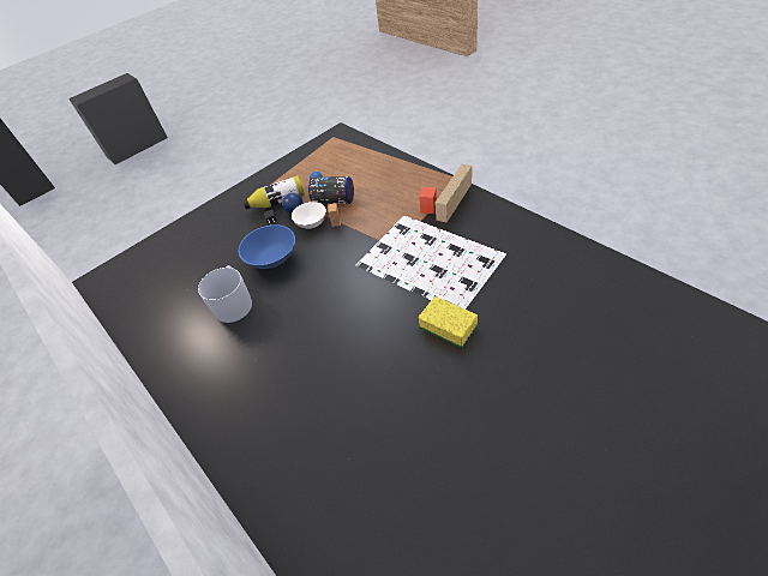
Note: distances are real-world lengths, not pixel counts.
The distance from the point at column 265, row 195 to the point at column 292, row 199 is 3.5 in.
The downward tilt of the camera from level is 48 degrees.
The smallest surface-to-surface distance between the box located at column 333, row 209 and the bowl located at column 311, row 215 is 0.4 in.
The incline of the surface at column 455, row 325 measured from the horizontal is 1 degree.
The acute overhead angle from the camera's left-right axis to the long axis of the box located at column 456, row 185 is 62 degrees.
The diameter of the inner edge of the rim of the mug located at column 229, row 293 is 3.7 in.
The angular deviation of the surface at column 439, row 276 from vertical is 90 degrees.
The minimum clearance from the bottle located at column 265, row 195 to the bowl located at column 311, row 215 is 2.5 in.
